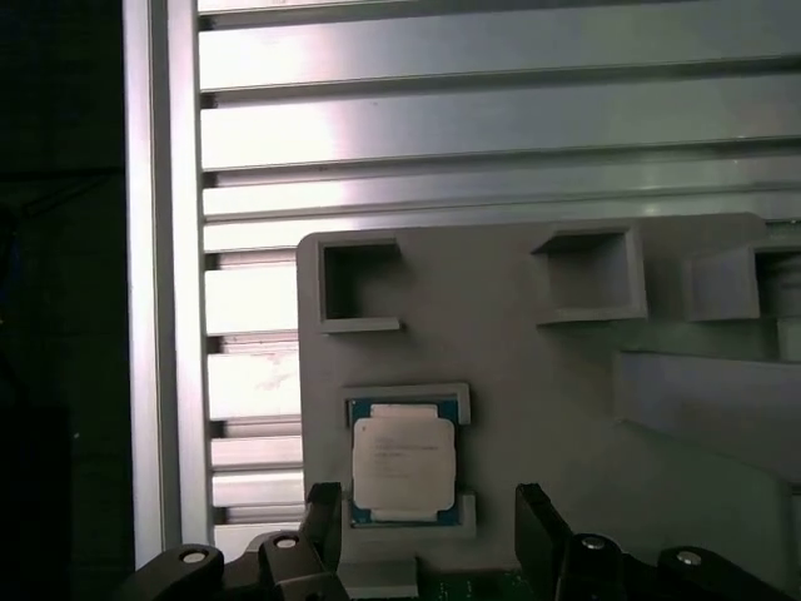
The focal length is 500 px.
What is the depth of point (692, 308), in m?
0.222
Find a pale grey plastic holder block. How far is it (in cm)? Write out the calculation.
Pixel: (752, 281)
Endpoints: (741, 247), (744, 318)
Span in pixels = √((744 − 741)² + (318 − 247)²) = 71 px
Actual span ≈ 2.7 cm
Distance = focal length × actual span / span in pixels = 500 × 2.7 / 71 = 19.0 cm
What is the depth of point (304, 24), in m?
0.244
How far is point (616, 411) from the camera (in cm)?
22.2
